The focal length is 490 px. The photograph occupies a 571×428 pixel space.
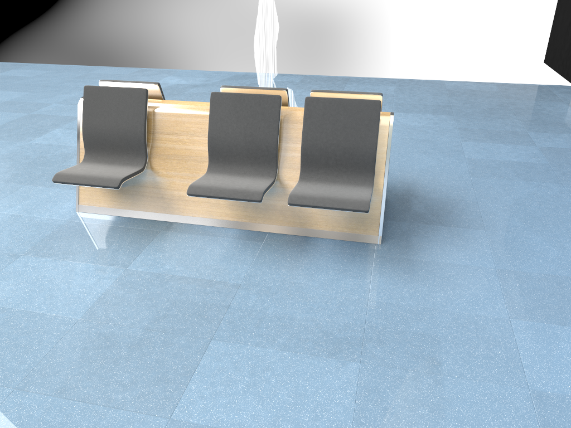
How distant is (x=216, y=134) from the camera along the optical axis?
3.37m

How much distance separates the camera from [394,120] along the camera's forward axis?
587 cm

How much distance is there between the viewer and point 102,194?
368 cm

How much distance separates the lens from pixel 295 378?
2234mm

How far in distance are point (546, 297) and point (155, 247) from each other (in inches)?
93.8

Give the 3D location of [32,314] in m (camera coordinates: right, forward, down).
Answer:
(-1.35, 2.65, 0.54)

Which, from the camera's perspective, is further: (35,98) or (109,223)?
(35,98)

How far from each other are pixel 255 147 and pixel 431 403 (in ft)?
6.36

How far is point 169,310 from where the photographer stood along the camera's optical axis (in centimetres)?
267

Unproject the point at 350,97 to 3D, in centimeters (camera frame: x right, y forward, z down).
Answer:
(44, 336, -79)

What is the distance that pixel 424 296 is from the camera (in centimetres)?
278

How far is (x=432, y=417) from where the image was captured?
6.70 ft

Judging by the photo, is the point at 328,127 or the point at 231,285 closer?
the point at 231,285

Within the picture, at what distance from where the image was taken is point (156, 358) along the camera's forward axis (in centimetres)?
235

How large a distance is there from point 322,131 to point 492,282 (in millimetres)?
1391

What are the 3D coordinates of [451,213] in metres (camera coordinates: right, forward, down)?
(1.24, 3.69, 0.00)

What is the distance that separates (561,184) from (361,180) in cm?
205

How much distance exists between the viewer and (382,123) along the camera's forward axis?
3.20m

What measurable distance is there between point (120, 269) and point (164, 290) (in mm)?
388

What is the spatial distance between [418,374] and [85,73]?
797 cm

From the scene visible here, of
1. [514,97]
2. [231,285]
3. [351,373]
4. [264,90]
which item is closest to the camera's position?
[351,373]

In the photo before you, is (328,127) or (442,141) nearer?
(328,127)

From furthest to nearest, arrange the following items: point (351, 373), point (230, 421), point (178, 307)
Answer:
point (178, 307) > point (351, 373) > point (230, 421)
